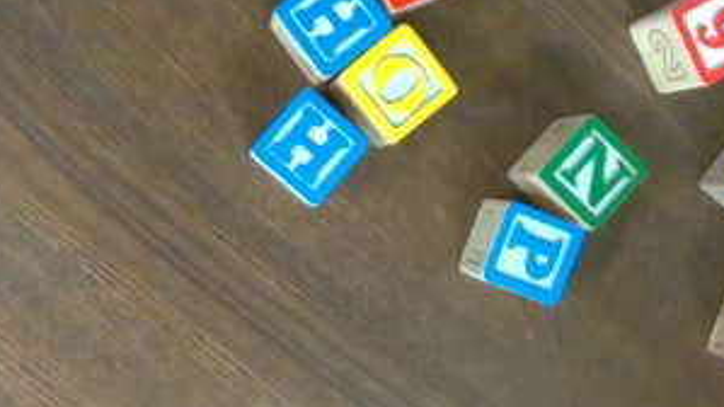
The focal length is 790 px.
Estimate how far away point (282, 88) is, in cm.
29.9
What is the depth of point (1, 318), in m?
0.298
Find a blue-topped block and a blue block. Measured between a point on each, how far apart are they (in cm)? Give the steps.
Blue-topped block: pixel (330, 23), depth ≈ 26.9 cm
Blue block: pixel (308, 148), depth ≈ 27.1 cm
Offset across the image ≈ 4.4 cm
Depth offset = 27.1 - 26.9 = 0.2 cm
Straight-line distance = √(offset across the image² + depth offset²) = √(4.4² + 0.2²) = 4.4 cm
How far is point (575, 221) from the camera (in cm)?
28.4
